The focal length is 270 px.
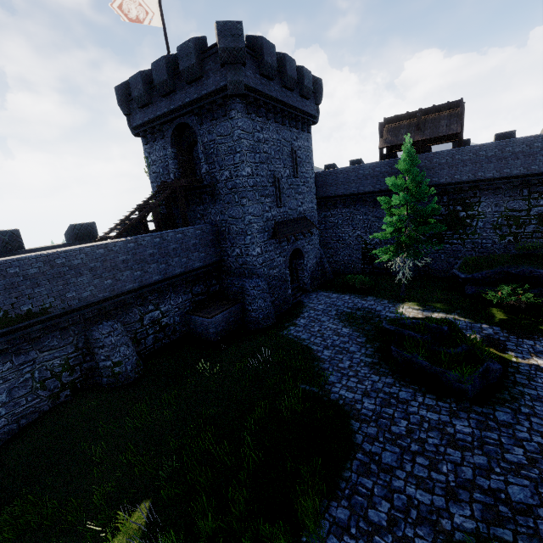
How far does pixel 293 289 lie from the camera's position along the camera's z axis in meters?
23.1

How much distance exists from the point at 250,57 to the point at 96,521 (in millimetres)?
20833

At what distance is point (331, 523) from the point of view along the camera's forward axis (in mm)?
6461

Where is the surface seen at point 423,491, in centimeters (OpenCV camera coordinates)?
(383, 554, 683)

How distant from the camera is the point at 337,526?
638 centimetres

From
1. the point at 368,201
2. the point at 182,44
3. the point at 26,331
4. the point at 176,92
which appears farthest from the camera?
the point at 368,201

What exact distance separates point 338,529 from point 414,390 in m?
5.62

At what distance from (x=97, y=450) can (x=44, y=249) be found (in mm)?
10479

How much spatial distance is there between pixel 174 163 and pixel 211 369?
47.7ft

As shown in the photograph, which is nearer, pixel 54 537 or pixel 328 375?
pixel 54 537

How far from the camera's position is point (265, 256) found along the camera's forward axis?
723 inches

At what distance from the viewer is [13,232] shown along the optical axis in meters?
13.4

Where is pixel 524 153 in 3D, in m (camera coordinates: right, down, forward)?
(17.93, -8.32, 19.22)

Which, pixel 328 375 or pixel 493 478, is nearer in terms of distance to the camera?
pixel 493 478

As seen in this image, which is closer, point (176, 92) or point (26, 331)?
point (26, 331)

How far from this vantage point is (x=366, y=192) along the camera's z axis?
84.1 feet

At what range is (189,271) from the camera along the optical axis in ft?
55.8

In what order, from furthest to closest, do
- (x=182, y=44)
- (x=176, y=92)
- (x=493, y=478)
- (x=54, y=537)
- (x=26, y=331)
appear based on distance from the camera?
(x=176, y=92) > (x=182, y=44) > (x=26, y=331) > (x=54, y=537) > (x=493, y=478)

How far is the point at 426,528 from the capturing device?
6.13 metres

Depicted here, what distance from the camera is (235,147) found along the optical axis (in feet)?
53.3

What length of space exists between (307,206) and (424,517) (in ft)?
66.5

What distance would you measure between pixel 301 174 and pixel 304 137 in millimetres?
3056

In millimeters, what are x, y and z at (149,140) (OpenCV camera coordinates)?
(-9102, -9800, 20297)
